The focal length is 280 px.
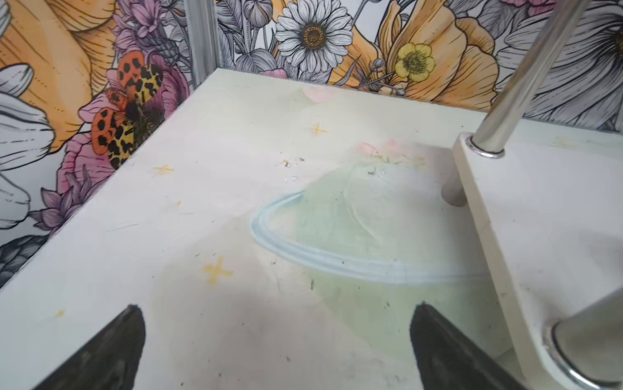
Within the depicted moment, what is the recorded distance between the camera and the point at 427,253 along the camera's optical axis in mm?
267

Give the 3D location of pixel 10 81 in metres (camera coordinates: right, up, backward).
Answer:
(-0.252, 0.088, -0.196)

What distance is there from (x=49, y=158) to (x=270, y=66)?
36.3 centimetres

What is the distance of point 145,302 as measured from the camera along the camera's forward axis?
20.5cm

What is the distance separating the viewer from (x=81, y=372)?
0.211 ft

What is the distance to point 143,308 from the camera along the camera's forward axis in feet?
0.663

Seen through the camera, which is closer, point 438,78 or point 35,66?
point 35,66

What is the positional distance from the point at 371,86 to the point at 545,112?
0.890ft

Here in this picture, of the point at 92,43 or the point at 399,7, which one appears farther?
the point at 399,7

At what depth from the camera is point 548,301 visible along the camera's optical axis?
17.6cm

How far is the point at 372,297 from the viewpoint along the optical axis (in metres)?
0.234

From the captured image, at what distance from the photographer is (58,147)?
253 mm

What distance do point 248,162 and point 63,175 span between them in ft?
0.647

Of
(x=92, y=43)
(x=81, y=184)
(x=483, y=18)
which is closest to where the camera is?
(x=92, y=43)

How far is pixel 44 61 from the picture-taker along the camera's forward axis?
0.218 metres

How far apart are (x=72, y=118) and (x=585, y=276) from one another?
43.6 centimetres

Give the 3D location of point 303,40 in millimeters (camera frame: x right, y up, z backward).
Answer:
(-16, 247, -453)

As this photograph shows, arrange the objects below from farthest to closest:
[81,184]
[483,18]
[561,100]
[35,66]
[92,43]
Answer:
1. [561,100]
2. [483,18]
3. [81,184]
4. [92,43]
5. [35,66]

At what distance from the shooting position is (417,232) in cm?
28.1

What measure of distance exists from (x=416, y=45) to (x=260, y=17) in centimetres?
25.7

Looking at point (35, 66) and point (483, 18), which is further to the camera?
point (483, 18)

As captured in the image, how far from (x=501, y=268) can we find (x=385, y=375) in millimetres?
98

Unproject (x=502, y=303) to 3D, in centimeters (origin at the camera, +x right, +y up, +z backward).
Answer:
(11.1, -5.8, -18.6)
